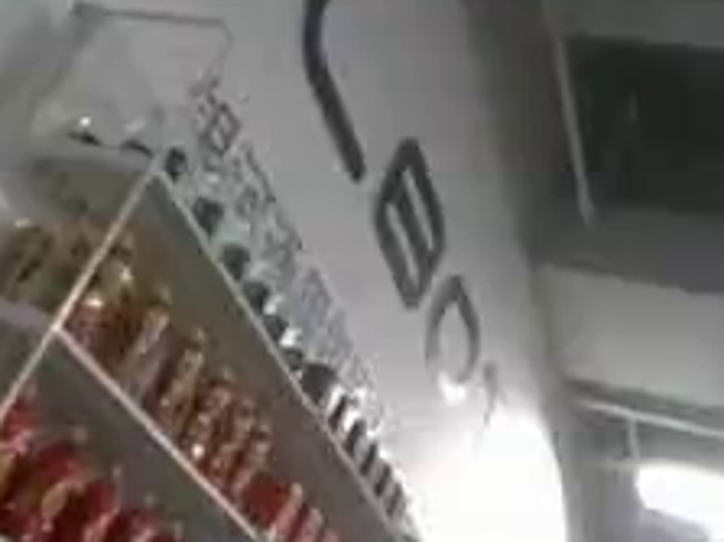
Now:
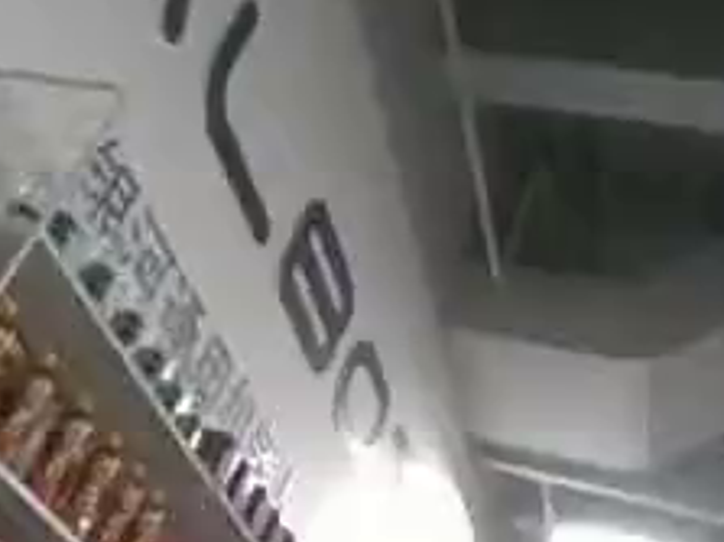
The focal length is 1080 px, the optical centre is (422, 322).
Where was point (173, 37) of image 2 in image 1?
out of view
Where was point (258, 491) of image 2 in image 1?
[357, 424]
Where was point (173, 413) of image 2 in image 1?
[279, 346]
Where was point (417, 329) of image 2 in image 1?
[507, 266]
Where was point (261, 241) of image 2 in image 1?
[356, 178]
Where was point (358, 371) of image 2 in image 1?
[450, 308]
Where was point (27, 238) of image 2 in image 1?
[143, 174]
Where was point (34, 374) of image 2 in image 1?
[149, 306]
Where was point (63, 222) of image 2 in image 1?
[176, 158]
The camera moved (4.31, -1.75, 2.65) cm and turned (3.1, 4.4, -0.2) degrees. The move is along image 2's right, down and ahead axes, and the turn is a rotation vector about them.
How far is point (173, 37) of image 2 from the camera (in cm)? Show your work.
Match in image 1: out of view, so can't triangulate
Depth ≈ 284.1 cm
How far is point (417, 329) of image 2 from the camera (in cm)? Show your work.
Match in image 1: (507, 266)
Lens distortion: small
With the camera's turn undone = (507, 266) rotated by (-3.1, -4.4, 0.2) degrees = (424, 325)
Shift in x = 424 − 417 = 7 px, too small to triangulate
Depth ≈ 539.7 cm
